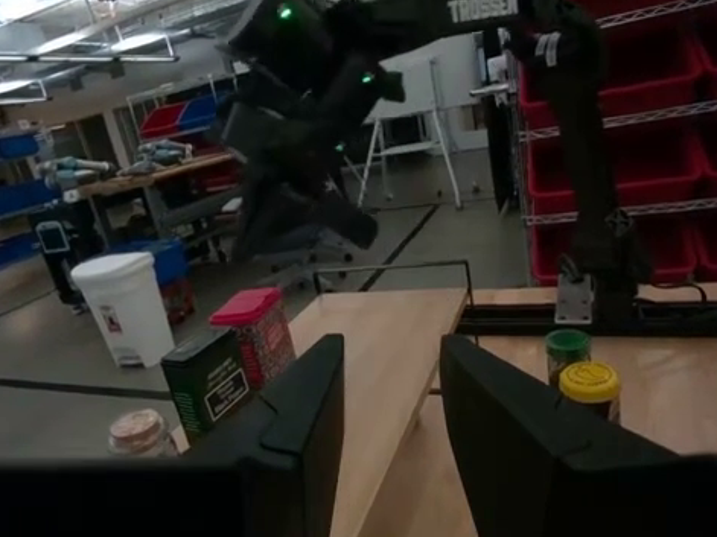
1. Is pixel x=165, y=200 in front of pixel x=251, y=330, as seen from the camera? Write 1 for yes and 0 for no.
0
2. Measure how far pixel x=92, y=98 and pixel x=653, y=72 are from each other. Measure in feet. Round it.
19
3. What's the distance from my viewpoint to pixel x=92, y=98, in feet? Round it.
18
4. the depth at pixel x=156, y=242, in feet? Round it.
11
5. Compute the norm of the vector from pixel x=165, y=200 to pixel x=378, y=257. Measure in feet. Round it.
5
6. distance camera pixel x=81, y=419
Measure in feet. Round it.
8
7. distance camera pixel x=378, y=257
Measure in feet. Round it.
12
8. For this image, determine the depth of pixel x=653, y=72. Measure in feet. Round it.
6
